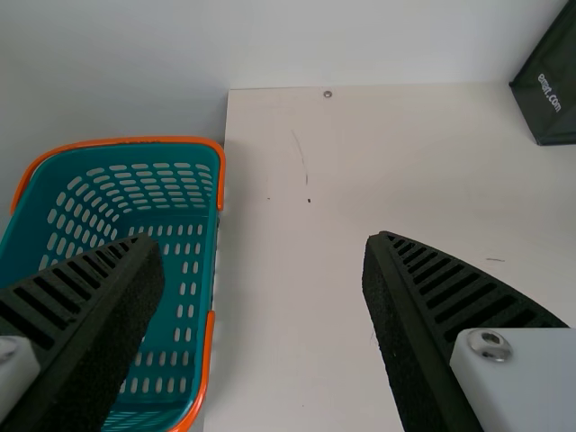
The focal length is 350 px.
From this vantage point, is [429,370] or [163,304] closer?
[429,370]

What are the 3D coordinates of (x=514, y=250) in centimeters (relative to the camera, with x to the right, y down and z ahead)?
(29.5, 5.2, 45.4)

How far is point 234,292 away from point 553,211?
17.55 inches

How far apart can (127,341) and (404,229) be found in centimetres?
43.0

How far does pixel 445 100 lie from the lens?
58.1cm

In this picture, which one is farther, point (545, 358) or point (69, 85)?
point (69, 85)

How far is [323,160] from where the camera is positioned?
1.740 feet

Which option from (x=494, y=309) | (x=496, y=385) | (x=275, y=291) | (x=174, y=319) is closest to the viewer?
(x=496, y=385)

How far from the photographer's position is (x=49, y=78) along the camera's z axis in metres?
0.572

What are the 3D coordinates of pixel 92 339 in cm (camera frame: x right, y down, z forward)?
(-4.2, 2.8, 7.4)

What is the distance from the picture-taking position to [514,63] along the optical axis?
0.568m

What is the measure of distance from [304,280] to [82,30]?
0.476 m

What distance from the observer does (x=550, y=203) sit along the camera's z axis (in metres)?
0.484

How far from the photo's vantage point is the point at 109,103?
0.623 metres

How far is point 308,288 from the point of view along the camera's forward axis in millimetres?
439

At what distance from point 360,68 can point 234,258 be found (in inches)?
14.55

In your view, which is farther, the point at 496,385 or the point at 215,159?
the point at 215,159

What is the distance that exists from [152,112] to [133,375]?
449 millimetres

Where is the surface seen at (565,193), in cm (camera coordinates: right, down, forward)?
(39.3, -2.5, 49.2)

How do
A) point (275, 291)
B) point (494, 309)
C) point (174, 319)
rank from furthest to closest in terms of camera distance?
1. point (174, 319)
2. point (275, 291)
3. point (494, 309)

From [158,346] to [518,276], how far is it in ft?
1.707

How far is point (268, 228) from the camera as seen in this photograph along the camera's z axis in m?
0.481

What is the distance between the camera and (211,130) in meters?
0.695
